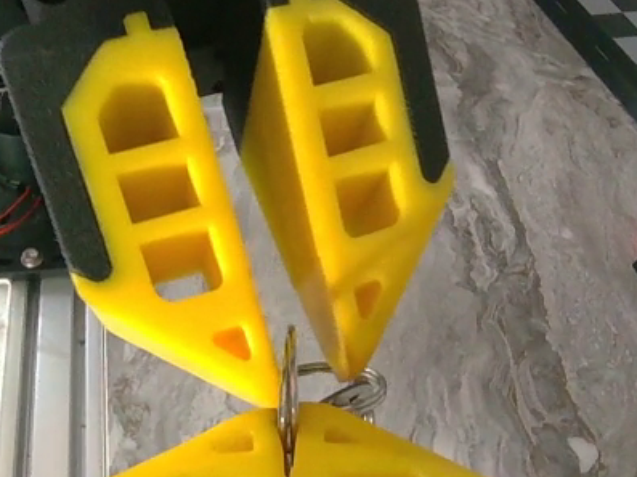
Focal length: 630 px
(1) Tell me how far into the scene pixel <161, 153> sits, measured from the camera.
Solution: 9.2 cm
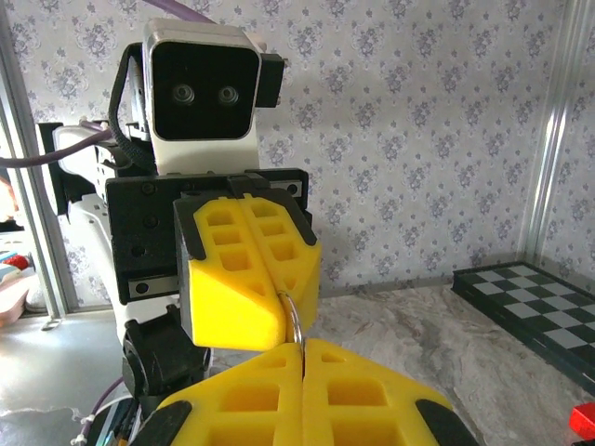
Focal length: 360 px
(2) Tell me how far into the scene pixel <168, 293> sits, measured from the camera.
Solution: 18.3 cm
